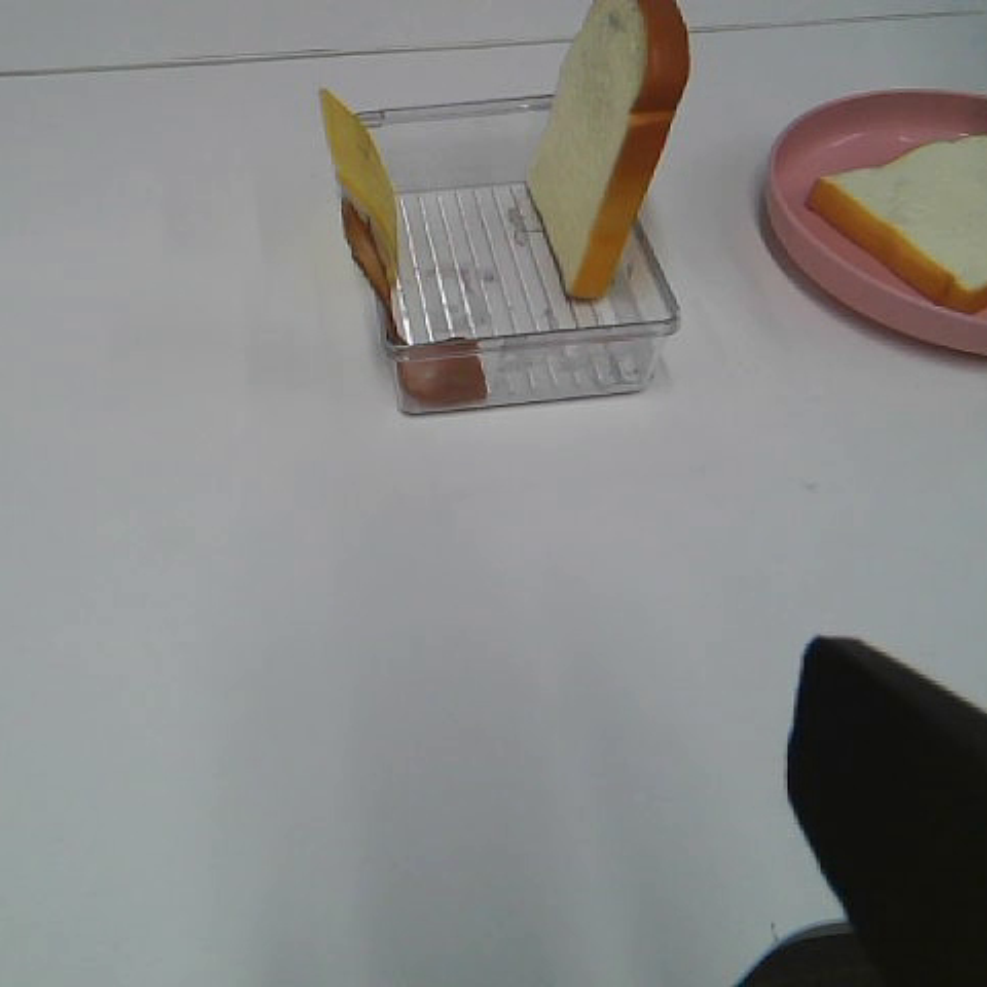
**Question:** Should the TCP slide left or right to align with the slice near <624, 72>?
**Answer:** right

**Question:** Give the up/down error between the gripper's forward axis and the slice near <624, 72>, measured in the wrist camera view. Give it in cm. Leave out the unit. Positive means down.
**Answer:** -6.7

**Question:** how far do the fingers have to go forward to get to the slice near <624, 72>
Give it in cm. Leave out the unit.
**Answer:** 39.3

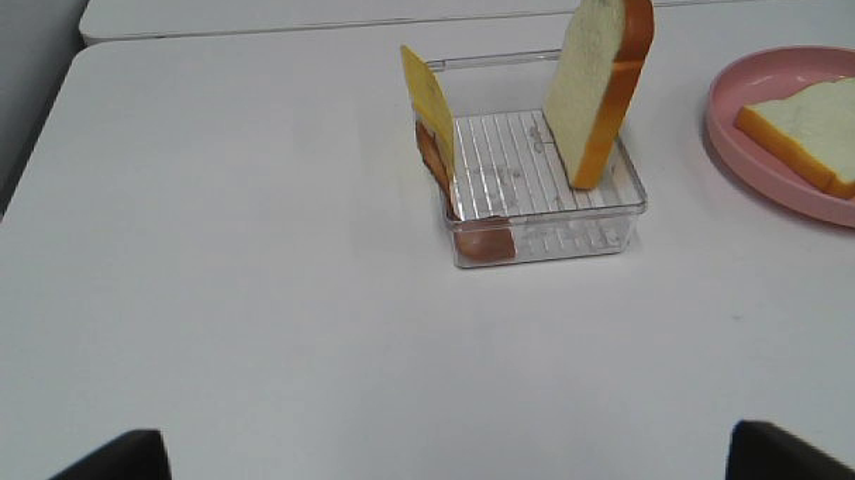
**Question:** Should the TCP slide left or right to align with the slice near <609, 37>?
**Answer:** right

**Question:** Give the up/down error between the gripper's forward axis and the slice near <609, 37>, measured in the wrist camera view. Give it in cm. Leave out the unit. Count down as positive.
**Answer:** -6.6

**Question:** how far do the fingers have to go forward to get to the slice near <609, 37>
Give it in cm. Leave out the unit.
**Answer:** 39.2

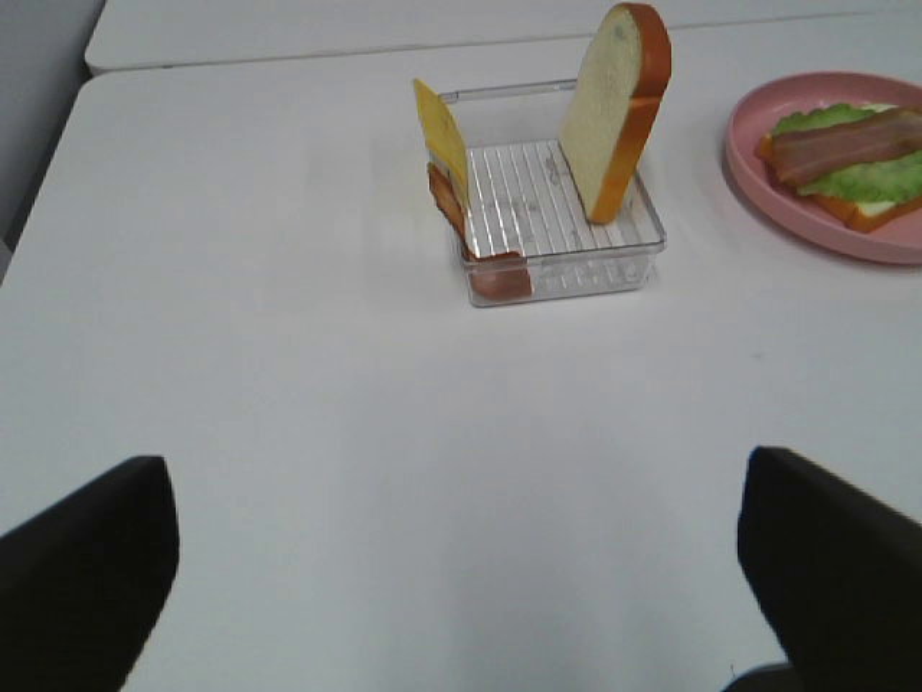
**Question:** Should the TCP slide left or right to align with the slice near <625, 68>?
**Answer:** right

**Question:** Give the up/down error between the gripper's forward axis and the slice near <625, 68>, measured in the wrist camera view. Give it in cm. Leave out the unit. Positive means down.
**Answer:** -5.7

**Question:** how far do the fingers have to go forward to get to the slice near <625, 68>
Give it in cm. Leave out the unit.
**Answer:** 38.9

